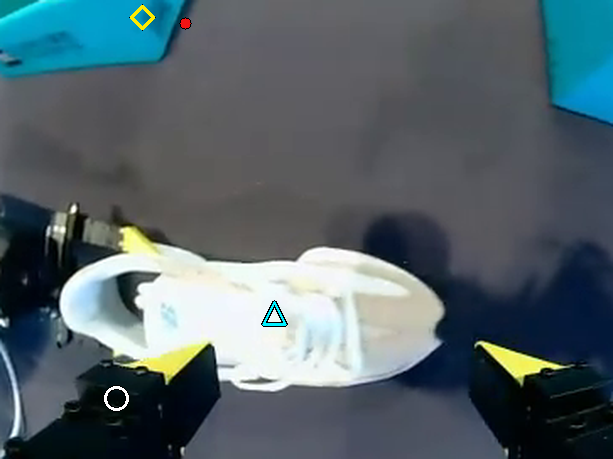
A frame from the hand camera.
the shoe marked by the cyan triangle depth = 20.7 centimeters
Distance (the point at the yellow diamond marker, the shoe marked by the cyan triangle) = 30.2 centimeters
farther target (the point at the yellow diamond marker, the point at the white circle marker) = the point at the yellow diamond marker
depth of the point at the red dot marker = 33.6 centimeters
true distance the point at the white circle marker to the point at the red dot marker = 39.1 centimeters
